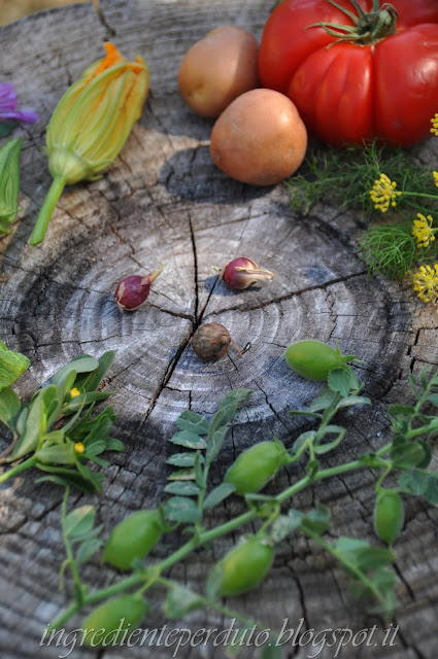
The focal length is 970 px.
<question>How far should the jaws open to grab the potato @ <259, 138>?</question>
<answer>0.04 metres</answer>
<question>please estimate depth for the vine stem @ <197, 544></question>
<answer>0.31 metres</answer>
